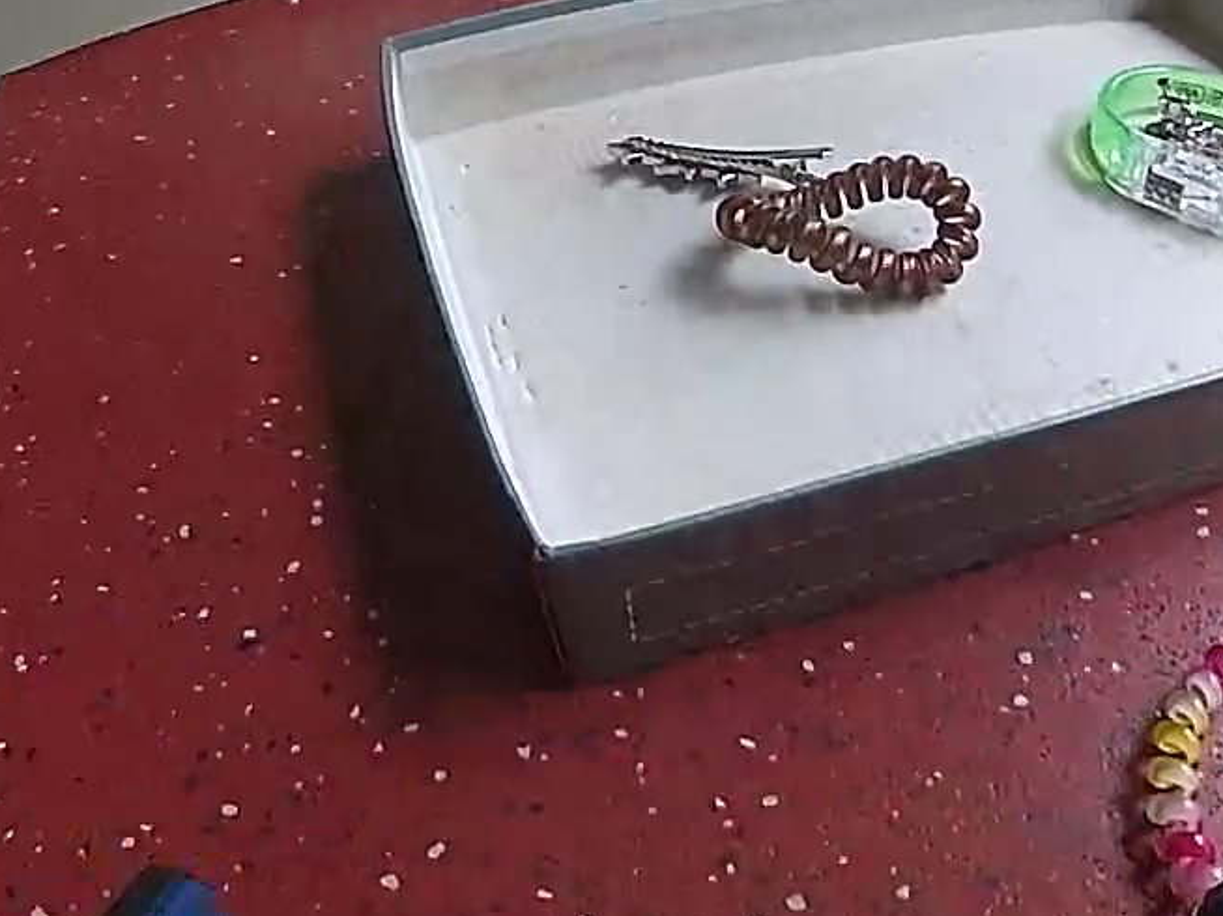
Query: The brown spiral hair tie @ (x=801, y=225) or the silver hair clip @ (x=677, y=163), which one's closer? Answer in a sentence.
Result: Of the silver hair clip @ (x=677, y=163) and the brown spiral hair tie @ (x=801, y=225), the camera is closer to the brown spiral hair tie.
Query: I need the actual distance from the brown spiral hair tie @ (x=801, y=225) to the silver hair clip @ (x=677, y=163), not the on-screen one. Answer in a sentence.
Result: From the brown spiral hair tie @ (x=801, y=225) to the silver hair clip @ (x=677, y=163) it is 0.057 m.
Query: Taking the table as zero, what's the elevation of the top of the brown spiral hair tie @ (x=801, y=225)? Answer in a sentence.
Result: The top of the brown spiral hair tie @ (x=801, y=225) is 0.026 m above the table.
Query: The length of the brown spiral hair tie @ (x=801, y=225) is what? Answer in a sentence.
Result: In the real world, the longest dimension of the brown spiral hair tie @ (x=801, y=225) is about 0.061 m.
